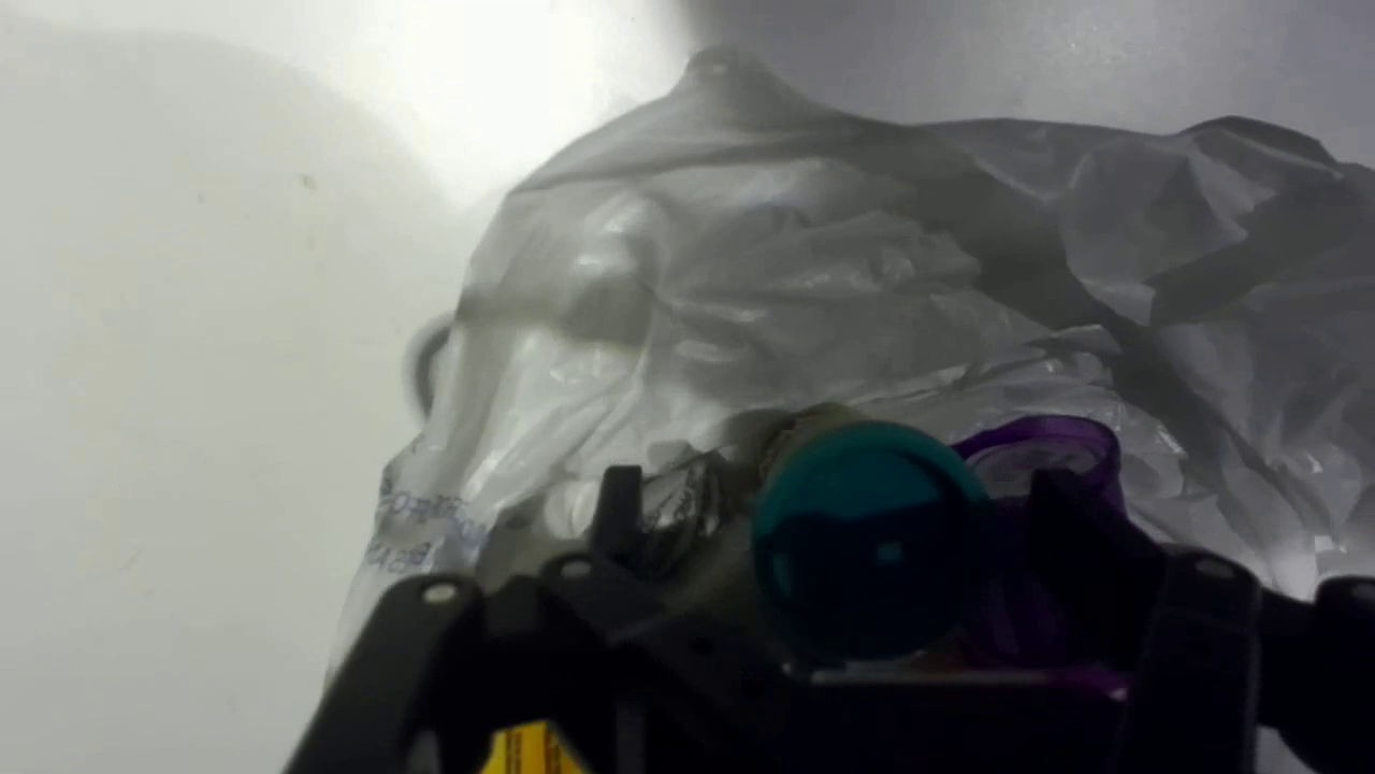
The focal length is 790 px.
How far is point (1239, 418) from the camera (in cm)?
18.5
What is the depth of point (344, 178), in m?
0.196
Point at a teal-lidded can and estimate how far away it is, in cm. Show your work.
Position in the image: (870, 527)
Endpoints: (751, 517), (975, 580)
Size in the image = √((975 - 751)² + (580 - 517)²) = 233 px
Actual size ≈ 4.6 cm
Distance from the camera = focal length · actual size / size in the image = 790 · 4.6 / 233 = 15.6 cm
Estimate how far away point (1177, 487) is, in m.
0.198
